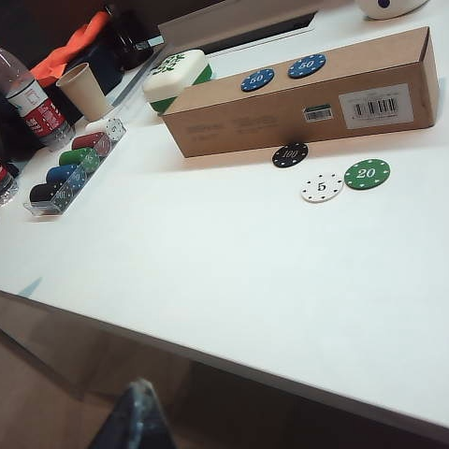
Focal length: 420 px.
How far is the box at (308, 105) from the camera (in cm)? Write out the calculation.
True size ≈ 29.3 cm
Edges: (173, 138), (436, 74)
Apparent size = √((436 − 173)² + (138 − 74)²) = 271 px
Distance from the camera = focal length × true size ÷ apparent size = 420 × 29.3 ÷ 271 = 45.4 cm
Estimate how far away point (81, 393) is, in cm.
122.6
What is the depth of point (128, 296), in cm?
42.6
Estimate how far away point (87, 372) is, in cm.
127.3
